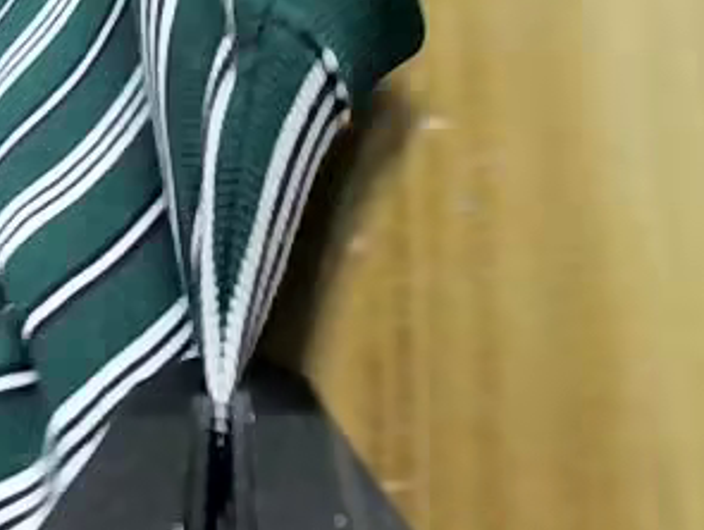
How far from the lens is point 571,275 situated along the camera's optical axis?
99mm

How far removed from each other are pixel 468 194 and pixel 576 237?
16 millimetres

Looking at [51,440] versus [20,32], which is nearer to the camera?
[51,440]

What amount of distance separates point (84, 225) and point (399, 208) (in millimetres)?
51

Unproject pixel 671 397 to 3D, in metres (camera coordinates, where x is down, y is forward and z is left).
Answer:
(0.015, 0.090, -0.035)

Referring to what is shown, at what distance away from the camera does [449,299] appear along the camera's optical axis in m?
0.104

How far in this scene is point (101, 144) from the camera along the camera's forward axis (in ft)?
0.393

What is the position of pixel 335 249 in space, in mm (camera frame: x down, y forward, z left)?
(-2, 117, 3)

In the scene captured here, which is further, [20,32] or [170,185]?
[20,32]

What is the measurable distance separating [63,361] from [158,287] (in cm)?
1.9

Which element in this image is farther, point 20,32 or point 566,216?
point 20,32

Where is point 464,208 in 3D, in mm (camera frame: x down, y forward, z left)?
(-8, 109, -15)

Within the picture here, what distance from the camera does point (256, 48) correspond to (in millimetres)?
94

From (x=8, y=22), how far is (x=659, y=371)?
0.141 meters

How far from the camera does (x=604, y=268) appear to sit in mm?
98

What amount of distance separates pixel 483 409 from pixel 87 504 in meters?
0.054

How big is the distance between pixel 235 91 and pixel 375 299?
3.7cm

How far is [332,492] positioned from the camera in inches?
2.64

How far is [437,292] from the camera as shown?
10.6 centimetres

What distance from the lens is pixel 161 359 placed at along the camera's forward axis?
0.326 feet

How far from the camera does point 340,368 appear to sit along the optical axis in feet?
0.355
